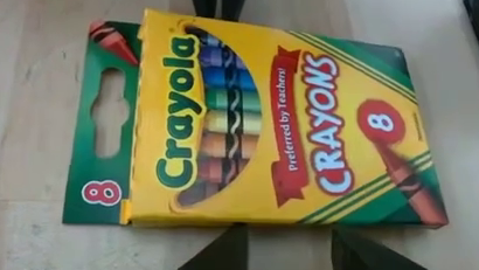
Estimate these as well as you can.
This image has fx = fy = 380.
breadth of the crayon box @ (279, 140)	9 cm.
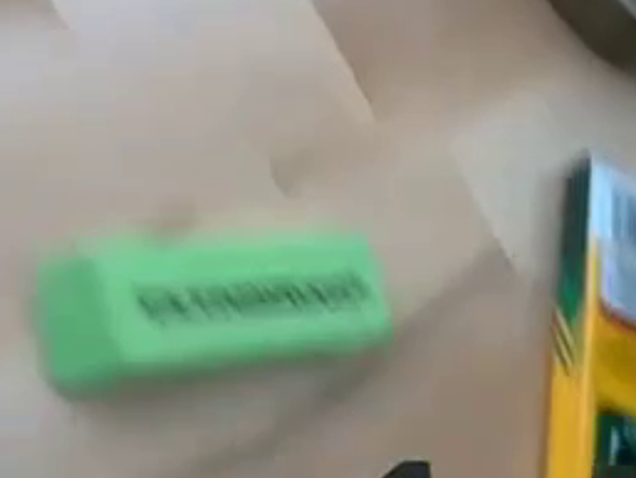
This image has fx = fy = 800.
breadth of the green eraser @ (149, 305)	2 cm.
